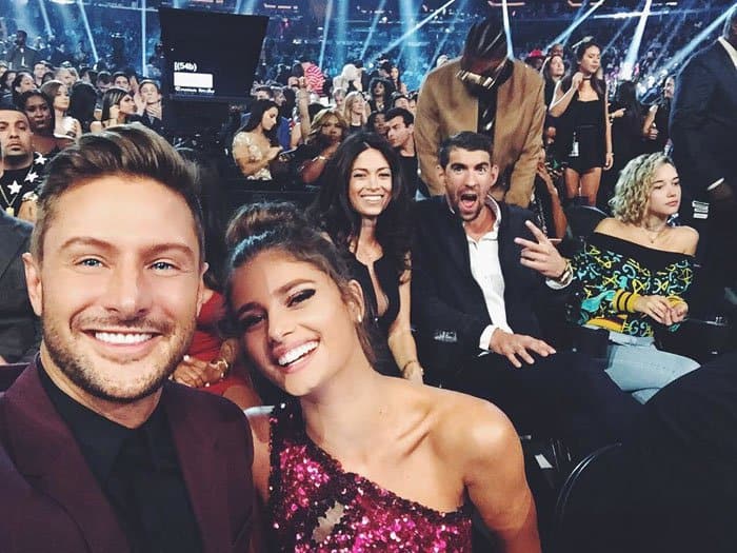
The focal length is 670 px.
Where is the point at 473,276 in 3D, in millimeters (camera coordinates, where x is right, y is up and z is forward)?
(396, 0, 2537)

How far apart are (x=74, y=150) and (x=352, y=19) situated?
21.6 meters

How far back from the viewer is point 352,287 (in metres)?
1.41

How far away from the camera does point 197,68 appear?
3.84 m

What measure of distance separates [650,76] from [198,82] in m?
13.5

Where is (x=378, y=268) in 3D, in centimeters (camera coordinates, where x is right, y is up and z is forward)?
(4, 3, 251)

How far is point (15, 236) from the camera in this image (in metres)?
2.10

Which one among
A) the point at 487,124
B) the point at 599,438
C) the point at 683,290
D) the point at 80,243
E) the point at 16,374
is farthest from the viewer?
the point at 487,124

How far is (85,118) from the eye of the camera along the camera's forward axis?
5.60 meters

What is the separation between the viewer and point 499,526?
52.1 inches

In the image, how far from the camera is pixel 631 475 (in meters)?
1.16

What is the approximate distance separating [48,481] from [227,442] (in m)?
0.32

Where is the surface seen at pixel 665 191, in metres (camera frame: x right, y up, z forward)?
(1.24, 0.35, 2.79)

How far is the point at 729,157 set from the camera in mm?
3244

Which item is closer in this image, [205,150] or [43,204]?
[43,204]

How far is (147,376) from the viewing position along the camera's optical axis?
103cm

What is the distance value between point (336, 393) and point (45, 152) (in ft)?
10.6

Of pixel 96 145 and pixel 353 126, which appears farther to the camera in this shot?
pixel 353 126

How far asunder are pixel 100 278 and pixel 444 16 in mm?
20314

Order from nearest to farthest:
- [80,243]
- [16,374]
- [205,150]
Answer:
[80,243]
[16,374]
[205,150]

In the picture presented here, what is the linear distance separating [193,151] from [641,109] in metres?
4.73

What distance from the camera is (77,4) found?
16.7 metres

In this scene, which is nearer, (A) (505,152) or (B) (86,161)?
(B) (86,161)
